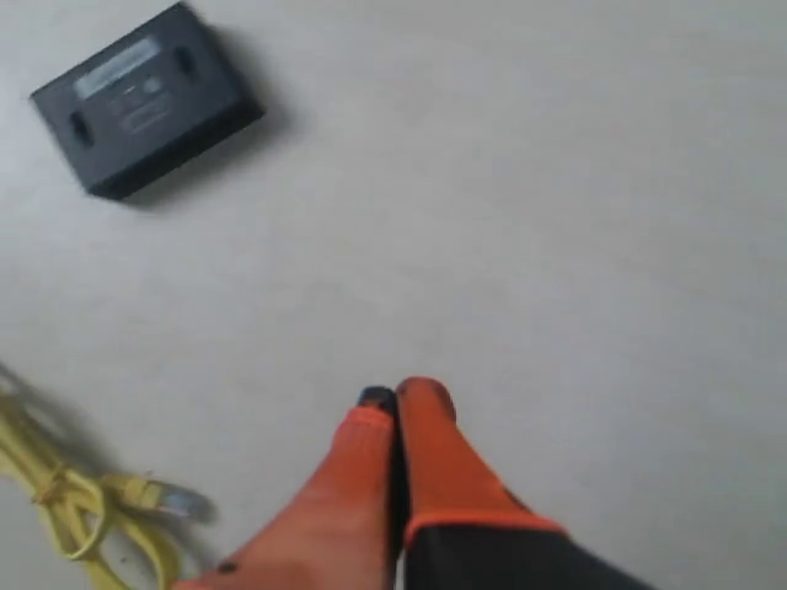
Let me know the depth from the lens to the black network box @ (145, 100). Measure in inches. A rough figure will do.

It's 10 in away.

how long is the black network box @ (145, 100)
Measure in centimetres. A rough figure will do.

Roughly 8 cm.

